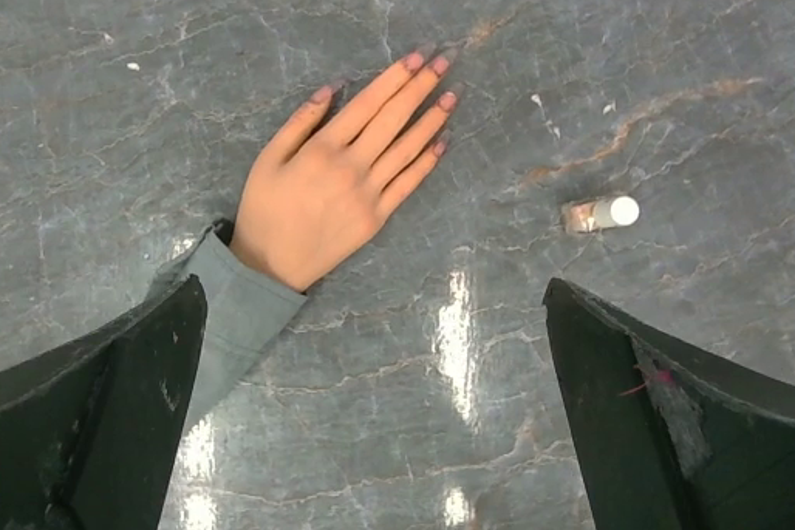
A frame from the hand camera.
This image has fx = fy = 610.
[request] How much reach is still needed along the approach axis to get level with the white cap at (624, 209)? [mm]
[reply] 137 mm.
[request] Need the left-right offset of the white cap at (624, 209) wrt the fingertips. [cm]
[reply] Right 13.8 cm.
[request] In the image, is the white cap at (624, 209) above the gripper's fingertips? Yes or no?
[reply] Yes.
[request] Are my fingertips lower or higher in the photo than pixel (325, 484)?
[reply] Higher.
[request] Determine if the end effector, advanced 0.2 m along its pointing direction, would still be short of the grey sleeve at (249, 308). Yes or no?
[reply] No.
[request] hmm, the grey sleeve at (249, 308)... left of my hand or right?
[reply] Left.
